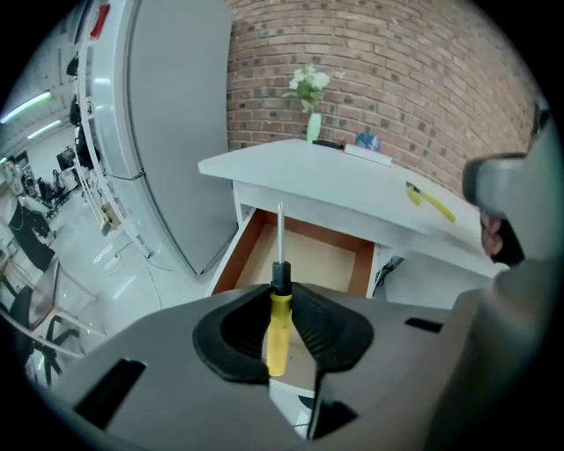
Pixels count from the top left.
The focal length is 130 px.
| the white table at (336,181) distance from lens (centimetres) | 16.7 |
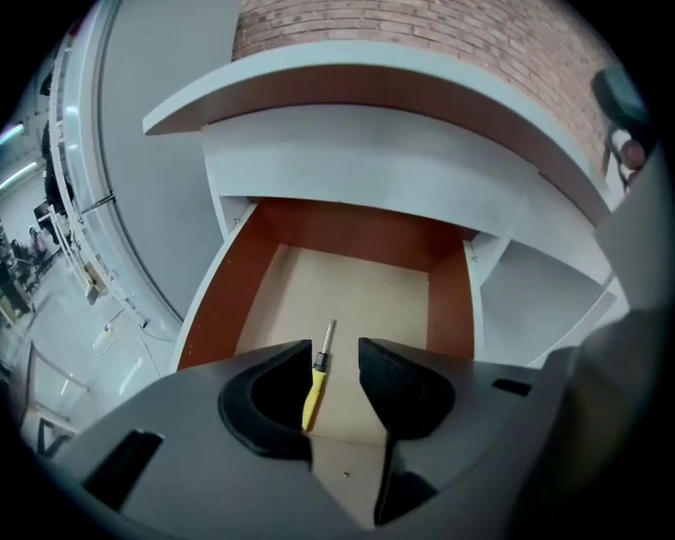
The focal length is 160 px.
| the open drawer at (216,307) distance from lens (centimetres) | 15.9 |
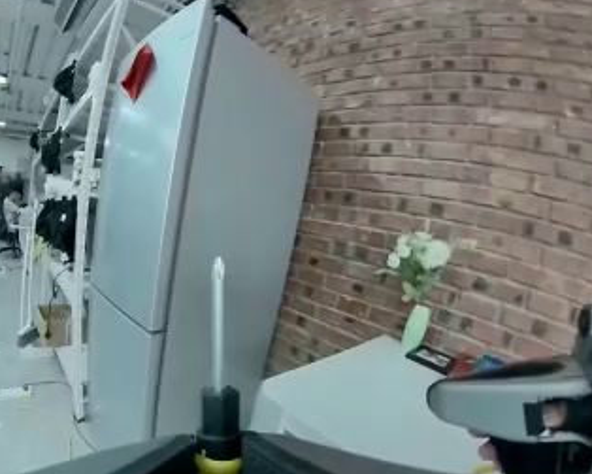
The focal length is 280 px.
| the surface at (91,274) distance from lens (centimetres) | 84.4 |
